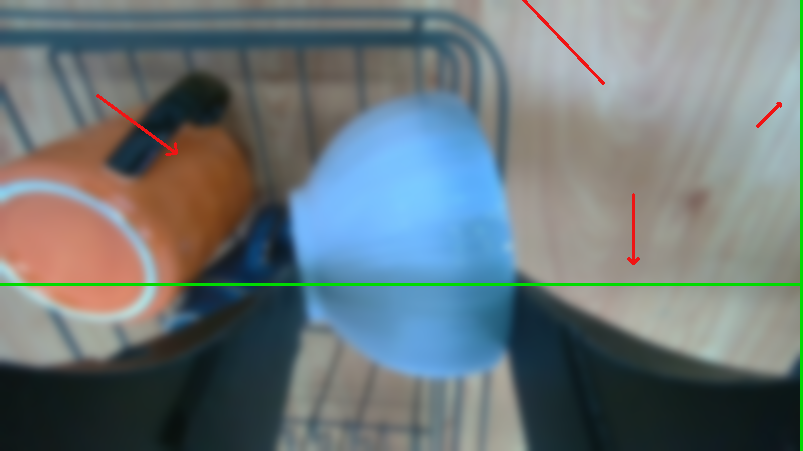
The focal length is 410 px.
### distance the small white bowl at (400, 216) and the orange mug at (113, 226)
Approximately 12.1cm

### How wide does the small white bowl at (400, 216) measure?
Approximately 7.3cm

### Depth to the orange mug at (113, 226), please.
Approximately 16.1cm

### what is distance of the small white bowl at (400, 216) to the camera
Approximately 12.6cm

